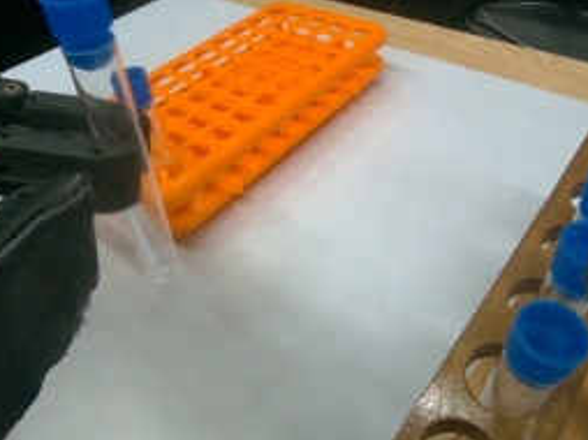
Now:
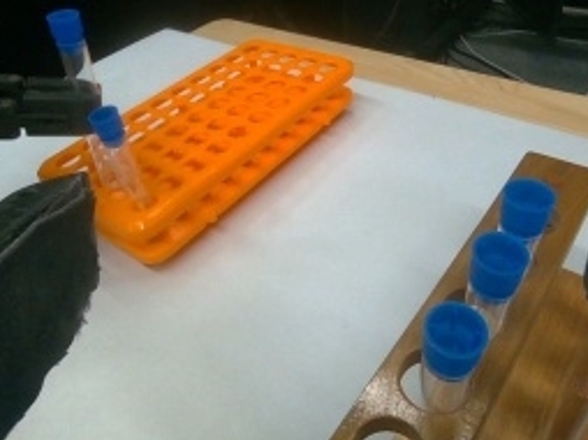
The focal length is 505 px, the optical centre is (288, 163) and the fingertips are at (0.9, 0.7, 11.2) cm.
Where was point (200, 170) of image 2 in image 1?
[225, 138]
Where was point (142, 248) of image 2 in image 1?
[166, 218]
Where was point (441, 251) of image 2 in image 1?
[481, 231]
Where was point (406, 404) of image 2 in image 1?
[475, 405]
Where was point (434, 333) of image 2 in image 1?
[528, 335]
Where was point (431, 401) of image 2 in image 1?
[502, 404]
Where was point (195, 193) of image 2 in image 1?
[221, 163]
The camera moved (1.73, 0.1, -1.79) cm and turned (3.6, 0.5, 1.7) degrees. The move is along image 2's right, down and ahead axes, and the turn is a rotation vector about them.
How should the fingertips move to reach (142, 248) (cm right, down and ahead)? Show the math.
Same point in image 1: (166, 218)
Lens distortion: small
With the camera's turn undone = (166, 218) rotated by (-3.6, -0.5, -1.7) degrees = (162, 254)
Disparity in x = 162 - 142 = 20 px
Pixels from centre = 162 - 288 = -126 px
Depth = (focal length · move right - pixels from centre · move ahead) / disparity = (505 · 1.73 - (-126) · (-1.79)) / 20 = (873.65 - 225.54) / 20 = 648.11 / 20 = 32.4 cm
Right of the camera = (x - centre x) · depth / focal length = (142 - 288) · 32.4 / 505 = -9.4 cm
Down from the camera = (y - centre y) · depth / focal length = (248 - 163) · 32.4 / 505 = 5.5 cm
Offset = (right, down, depth) - fingertips = (-9.4, 5.5, 32.4) - (0.9, 0.7, 11.2) = (-10.3, 4.8, 21.2) cm
Between the fingers? no
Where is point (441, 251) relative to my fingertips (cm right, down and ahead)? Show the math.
Same point in image 1: (481, 231)
Lens distortion: small
With the camera's turn undone = (481, 231) rotated by (-3.6, -0.5, -1.7) degrees = (480, 258)
Disparity in x = 480 - 441 = 39 px
Pixels from centre = 480 - 288 = 192 px
Depth = (focal length · move right - pixels from centre · move ahead) / disparity = (505 · 1.73 - 192 · (-1.79)) / 39 = (873.65 - (-343.68)) / 39 = 1217.33 / 39 = 31.2 cm
Right of the camera = (x - centre x) · depth / focal length = (441 - 288) · 31.2 / 505 = 9.5 cm
Down from the camera = (y - centre y) · depth / focal length = (251 - 163) · 31.2 / 505 = 5.4 cm
Offset = (right, down, depth) - fingertips = (9.5, 5.4, 31.2) - (0.9, 0.7, 11.2) = (8.6, 4.7, 20.0) cm
Between the fingers? no
